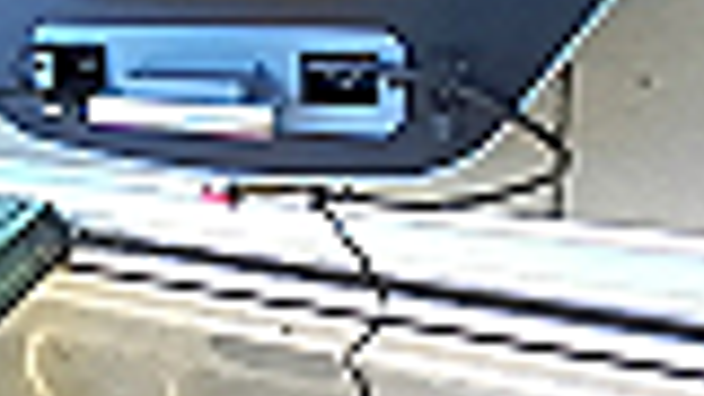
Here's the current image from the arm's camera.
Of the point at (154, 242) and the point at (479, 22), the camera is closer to the point at (479, 22).
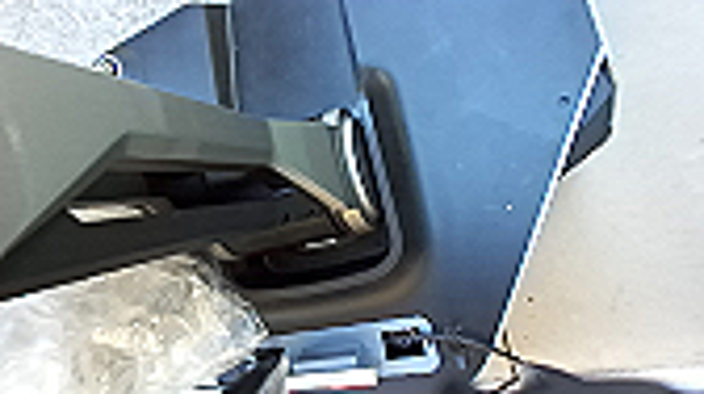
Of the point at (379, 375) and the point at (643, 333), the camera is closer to the point at (379, 375).
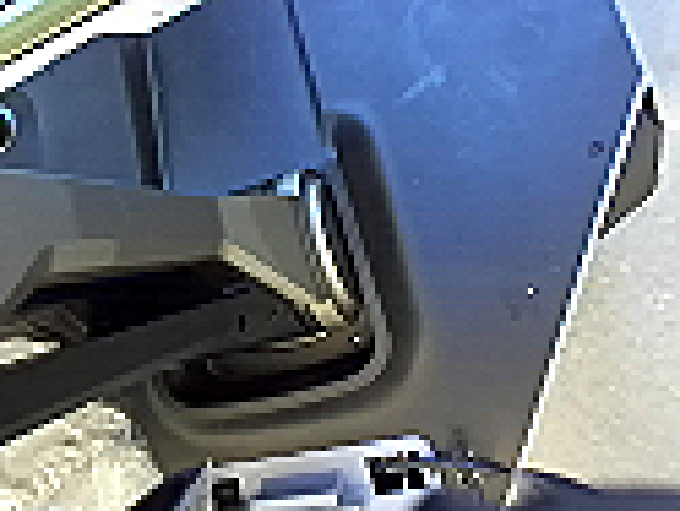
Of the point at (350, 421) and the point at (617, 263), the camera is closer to the point at (350, 421).
